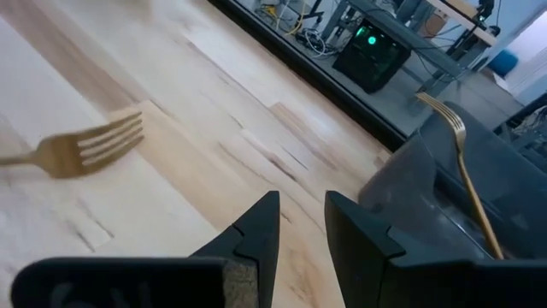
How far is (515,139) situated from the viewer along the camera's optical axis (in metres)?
2.648

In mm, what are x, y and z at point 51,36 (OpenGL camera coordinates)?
(-176, 92, -214)

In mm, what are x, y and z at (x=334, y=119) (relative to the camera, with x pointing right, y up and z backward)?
(64, 40, -315)

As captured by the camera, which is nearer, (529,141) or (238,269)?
(238,269)

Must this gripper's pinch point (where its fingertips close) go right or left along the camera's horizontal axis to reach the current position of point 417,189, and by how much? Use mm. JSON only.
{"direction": "right", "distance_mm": 86}

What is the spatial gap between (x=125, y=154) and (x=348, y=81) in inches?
98.59

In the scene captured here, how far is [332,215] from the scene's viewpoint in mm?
92

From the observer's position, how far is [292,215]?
0.203 metres

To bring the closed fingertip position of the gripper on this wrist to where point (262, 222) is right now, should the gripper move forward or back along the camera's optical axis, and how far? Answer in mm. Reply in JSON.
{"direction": "back", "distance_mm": 32}

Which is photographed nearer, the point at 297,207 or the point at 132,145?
the point at 132,145

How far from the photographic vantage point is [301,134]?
0.270 meters

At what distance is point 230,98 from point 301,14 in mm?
2836

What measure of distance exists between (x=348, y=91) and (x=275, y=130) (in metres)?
0.129

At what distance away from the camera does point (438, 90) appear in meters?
2.457

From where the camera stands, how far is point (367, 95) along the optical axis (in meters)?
2.446

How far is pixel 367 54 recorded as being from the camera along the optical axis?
7.680 feet

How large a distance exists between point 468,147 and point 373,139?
0.305ft

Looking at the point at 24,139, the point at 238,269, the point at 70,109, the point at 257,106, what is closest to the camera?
the point at 238,269

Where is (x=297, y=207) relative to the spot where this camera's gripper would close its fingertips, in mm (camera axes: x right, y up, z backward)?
(4, -21, -100)

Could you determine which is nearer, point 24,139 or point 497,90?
point 24,139

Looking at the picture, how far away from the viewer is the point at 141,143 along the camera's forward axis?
0.187 metres

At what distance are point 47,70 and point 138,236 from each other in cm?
14.1

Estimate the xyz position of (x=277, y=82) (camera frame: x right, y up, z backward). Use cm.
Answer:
(0.0, 8.2, -31.4)

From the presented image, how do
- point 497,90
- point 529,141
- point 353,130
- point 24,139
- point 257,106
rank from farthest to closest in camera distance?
point 497,90
point 529,141
point 353,130
point 257,106
point 24,139

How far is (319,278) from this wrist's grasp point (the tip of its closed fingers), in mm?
95

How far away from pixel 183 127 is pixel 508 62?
195.06 inches

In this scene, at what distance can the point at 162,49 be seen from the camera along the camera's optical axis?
264 millimetres
